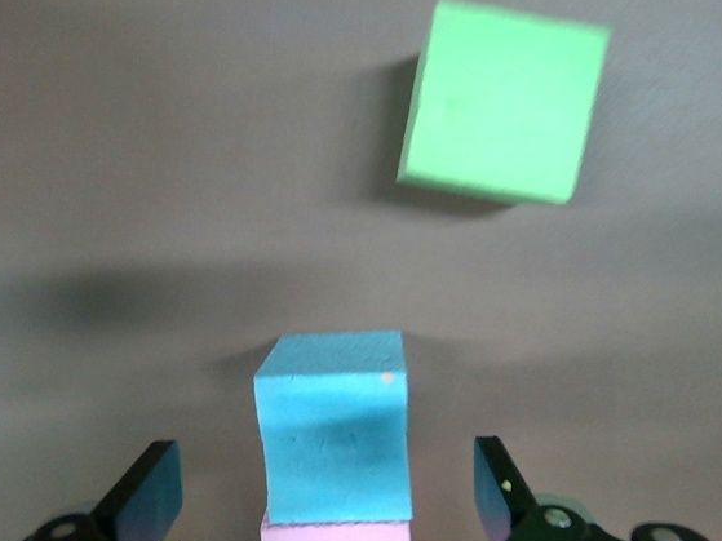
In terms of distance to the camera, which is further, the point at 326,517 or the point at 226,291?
the point at 226,291

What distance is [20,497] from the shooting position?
26.8 cm

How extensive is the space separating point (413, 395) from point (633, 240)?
0.129 m

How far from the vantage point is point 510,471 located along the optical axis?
0.126 meters

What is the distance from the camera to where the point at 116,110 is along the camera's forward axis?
0.235m

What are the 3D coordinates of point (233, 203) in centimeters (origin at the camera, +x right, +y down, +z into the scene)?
(-6.1, -3.2, 23.9)

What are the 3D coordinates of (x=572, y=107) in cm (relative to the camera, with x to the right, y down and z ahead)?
(7.4, -5.7, 17.3)

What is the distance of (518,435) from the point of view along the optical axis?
0.825 ft

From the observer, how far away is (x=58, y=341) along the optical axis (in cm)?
25.3

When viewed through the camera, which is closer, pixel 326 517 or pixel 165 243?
pixel 326 517

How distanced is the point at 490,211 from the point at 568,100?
71 millimetres

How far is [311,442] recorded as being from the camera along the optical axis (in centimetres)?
18.4

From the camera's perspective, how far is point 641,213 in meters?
0.233

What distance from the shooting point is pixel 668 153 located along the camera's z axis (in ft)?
0.749

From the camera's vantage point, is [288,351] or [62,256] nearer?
[288,351]

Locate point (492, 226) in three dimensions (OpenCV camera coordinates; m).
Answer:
(0.062, -0.021, 0.236)

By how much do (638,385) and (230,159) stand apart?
0.227 m

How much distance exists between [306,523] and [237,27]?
21.4cm

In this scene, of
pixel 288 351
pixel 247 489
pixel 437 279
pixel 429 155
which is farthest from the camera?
pixel 247 489

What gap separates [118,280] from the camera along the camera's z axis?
0.811 ft

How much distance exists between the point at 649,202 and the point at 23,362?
0.319 meters

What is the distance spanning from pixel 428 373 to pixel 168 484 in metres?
0.139

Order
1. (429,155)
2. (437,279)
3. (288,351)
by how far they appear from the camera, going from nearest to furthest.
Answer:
(429,155), (288,351), (437,279)
